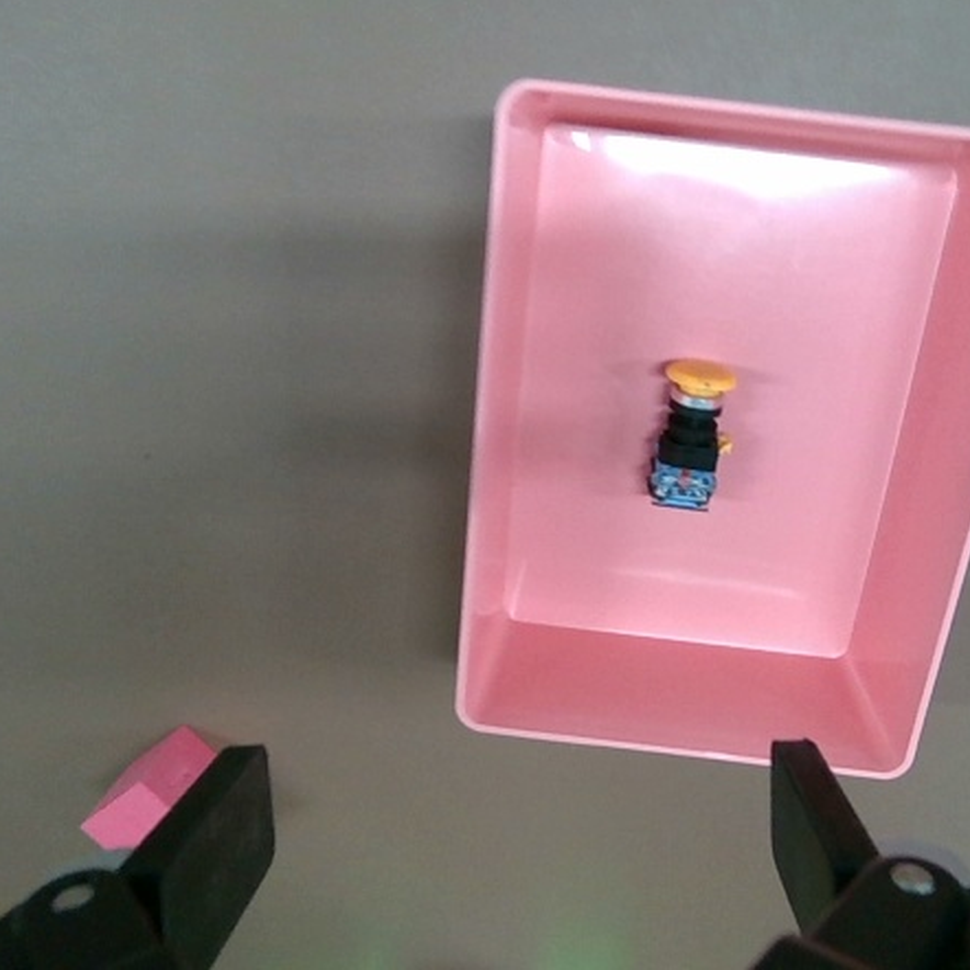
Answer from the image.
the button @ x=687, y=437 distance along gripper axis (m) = 0.30
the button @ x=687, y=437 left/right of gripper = right
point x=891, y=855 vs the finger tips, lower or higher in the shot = lower
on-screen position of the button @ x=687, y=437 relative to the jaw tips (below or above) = above
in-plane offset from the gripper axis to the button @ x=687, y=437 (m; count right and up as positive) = (0.07, 0.03)
